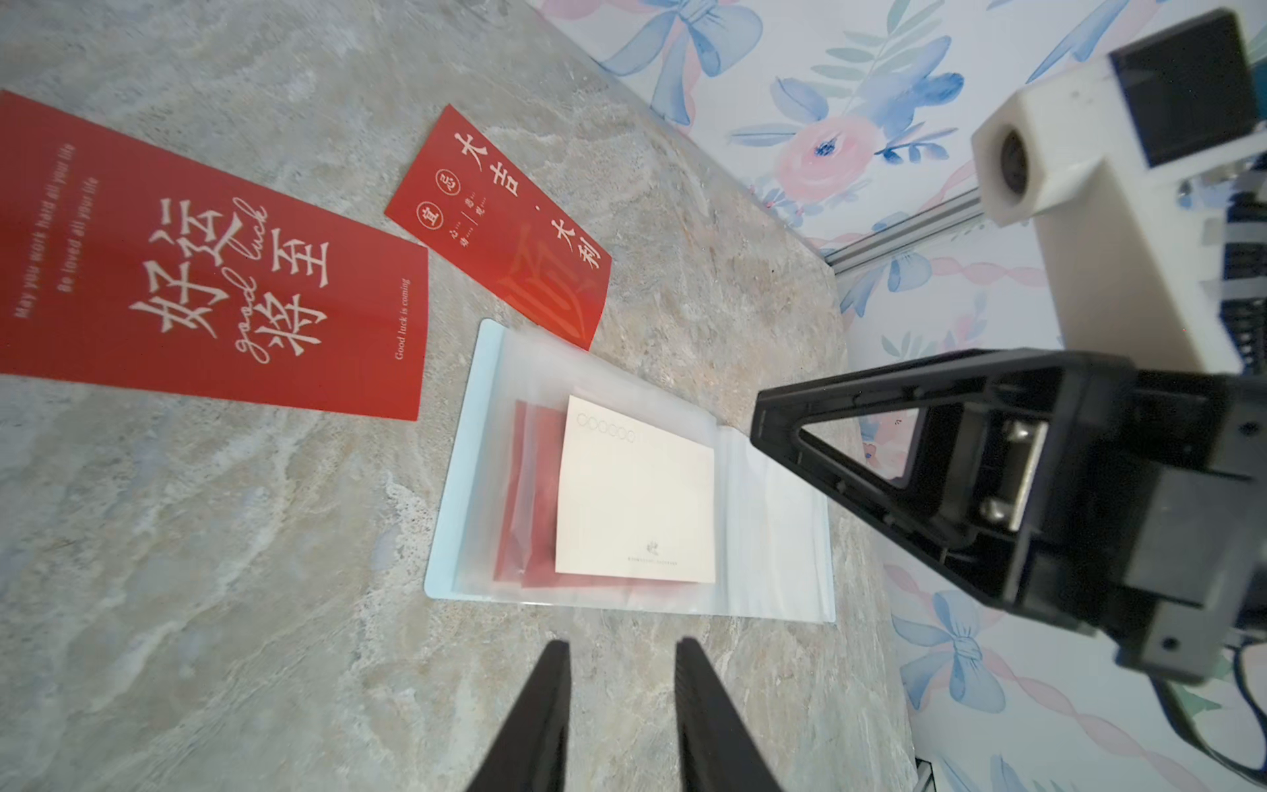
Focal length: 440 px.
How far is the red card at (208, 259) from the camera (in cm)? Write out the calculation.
Real span ≈ 9.0 cm
Edge pixels: (193, 395), (218, 171)
Apparent span = sqrt((218 - 193)^2 + (395 - 171)^2) = 225 px
Depth = focal length * real span / apparent span = 440 * 9.0 / 225 = 17.6 cm
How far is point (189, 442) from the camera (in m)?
0.165
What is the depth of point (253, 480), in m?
0.176
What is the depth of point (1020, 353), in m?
0.121
